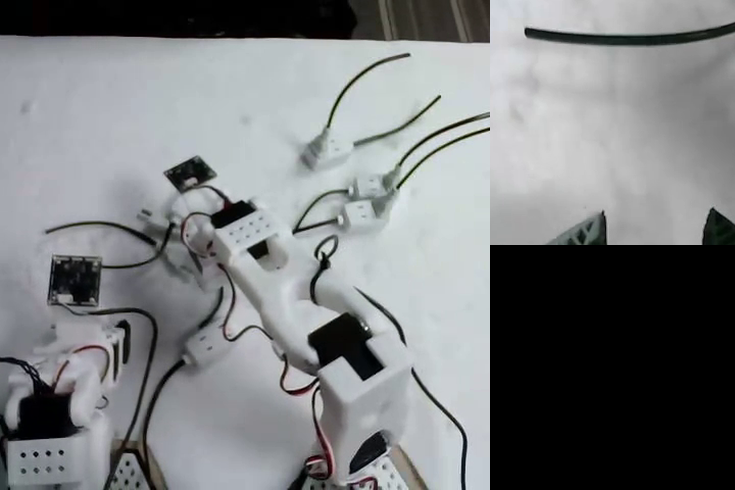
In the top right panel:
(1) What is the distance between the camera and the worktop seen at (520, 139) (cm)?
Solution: 13.5 centimetres
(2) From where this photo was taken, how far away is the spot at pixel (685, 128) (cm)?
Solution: 13.3 centimetres
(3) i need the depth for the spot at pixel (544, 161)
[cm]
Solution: 13.3 centimetres
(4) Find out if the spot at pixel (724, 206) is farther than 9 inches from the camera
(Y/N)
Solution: N
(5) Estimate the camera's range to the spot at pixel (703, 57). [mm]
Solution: 137 millimetres
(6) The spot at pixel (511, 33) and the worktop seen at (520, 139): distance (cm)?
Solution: 3.6 centimetres
